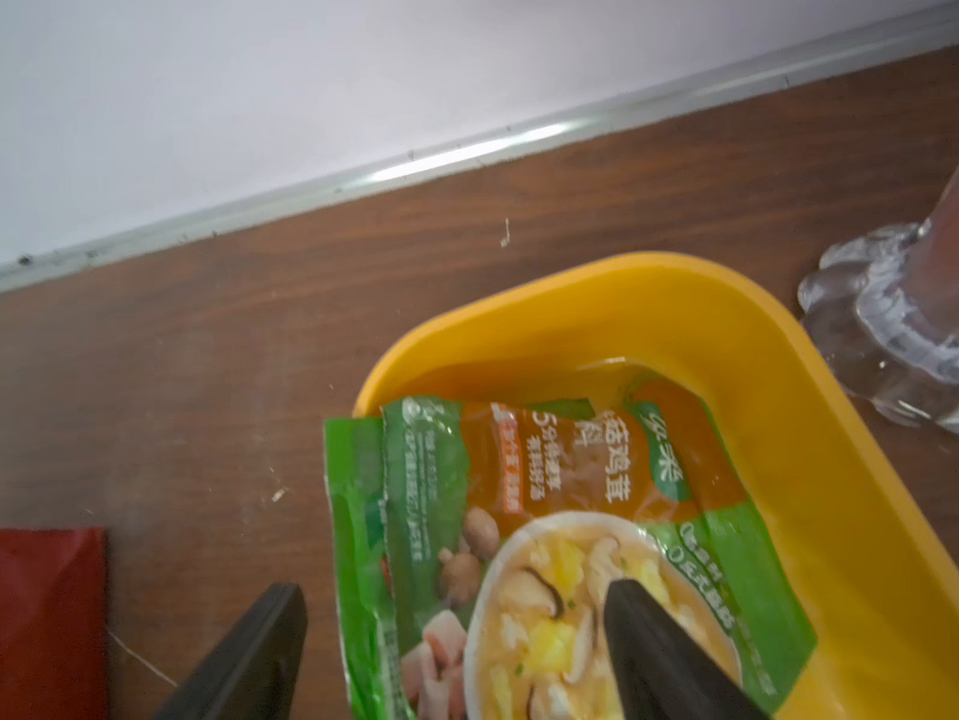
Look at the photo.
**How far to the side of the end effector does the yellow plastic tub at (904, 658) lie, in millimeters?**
Estimate: 145mm to the right.

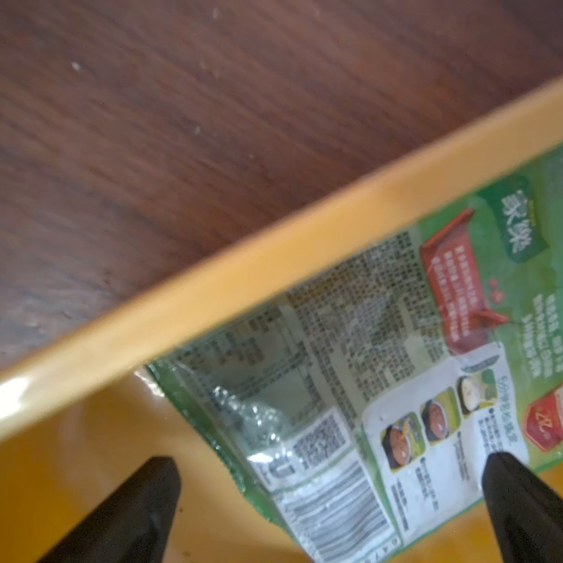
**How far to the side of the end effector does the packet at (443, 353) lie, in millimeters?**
Estimate: 44mm to the right.

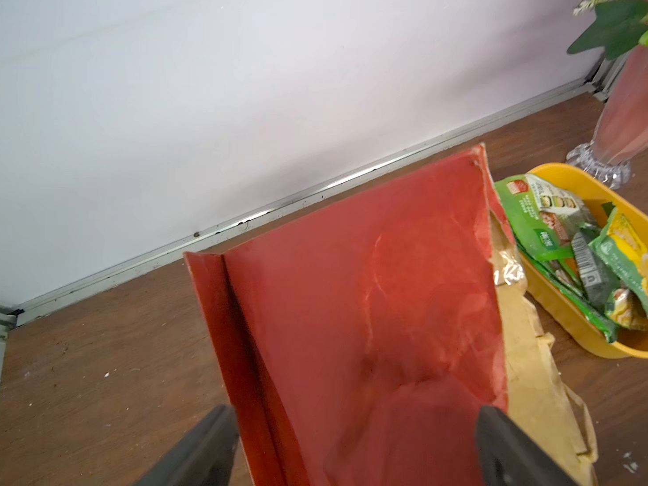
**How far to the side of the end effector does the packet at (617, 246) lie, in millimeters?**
Estimate: 312mm to the right.

